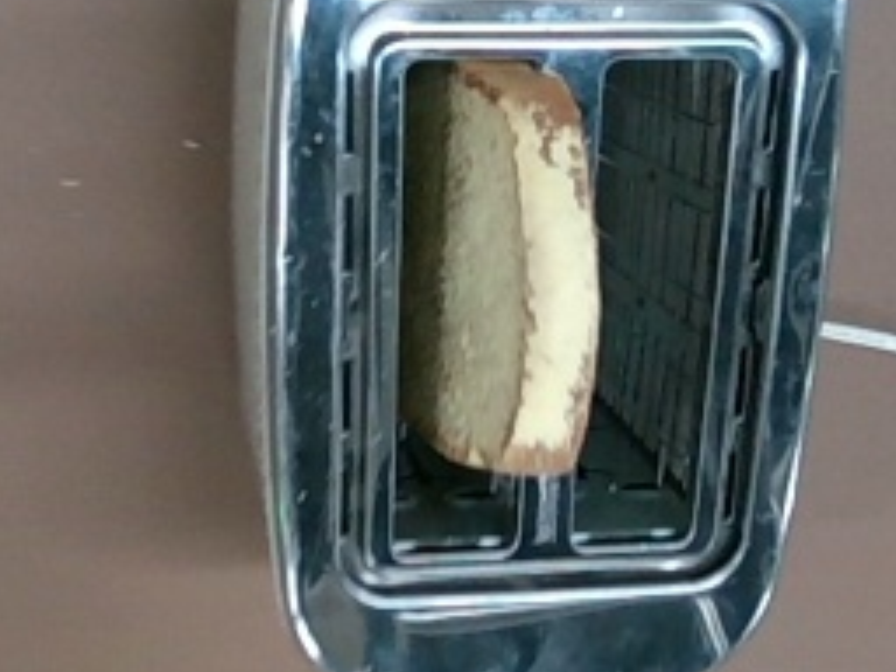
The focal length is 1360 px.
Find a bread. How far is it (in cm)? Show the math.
Pixel: (498, 211)
Opposite edges: (498, 61), (498, 470)
Size in pixels = 470 − 61 = 409 px
Physical size ≈ 10.6 cm
Depth = focal length × physical size ÷ size in pixels = 1360 × 10.6 ÷ 409 = 35.2 cm
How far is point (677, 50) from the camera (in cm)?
34.2
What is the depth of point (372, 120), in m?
0.338
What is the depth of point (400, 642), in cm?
38.6
